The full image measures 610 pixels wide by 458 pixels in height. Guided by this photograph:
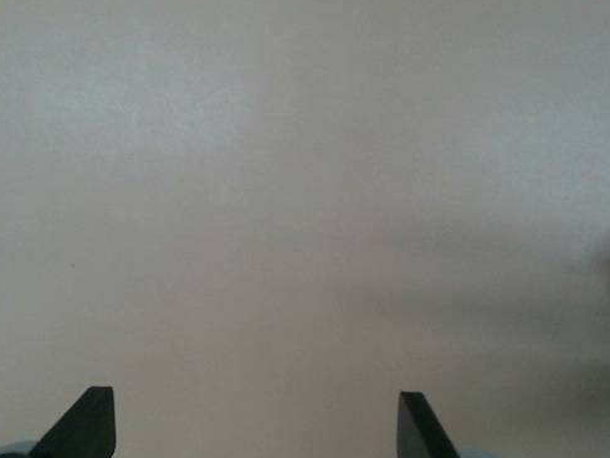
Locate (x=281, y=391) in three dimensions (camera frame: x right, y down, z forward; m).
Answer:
(-0.032, 0.218, 0.638)

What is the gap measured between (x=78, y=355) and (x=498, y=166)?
1.967 feet

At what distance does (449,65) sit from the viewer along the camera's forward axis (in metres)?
0.592

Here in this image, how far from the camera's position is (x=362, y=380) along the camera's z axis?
63.7 centimetres

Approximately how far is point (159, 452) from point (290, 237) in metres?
0.350

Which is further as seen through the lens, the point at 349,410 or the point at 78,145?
the point at 349,410

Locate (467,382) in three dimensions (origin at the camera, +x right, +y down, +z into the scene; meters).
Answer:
(0.214, 0.204, 0.638)

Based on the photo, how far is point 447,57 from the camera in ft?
1.938

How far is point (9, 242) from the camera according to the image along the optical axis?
61.4cm

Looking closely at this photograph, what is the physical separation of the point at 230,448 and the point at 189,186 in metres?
0.360

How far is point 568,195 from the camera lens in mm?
611

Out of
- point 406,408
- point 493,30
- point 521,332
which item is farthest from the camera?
point 521,332

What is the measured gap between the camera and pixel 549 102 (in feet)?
1.961

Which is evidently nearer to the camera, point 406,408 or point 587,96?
point 406,408

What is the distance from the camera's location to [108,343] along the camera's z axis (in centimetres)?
63.1

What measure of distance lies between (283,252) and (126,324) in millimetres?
232

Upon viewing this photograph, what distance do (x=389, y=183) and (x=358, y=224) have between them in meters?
0.064

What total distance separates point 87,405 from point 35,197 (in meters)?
0.564

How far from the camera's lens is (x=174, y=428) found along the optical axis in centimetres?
64.5

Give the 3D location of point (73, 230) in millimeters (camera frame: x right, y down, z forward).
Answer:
(-300, 2, 613)

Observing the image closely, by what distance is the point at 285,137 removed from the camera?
1.968 feet

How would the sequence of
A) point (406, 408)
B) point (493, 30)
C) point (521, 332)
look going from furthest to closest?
1. point (521, 332)
2. point (493, 30)
3. point (406, 408)

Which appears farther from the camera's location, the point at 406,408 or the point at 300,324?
the point at 300,324
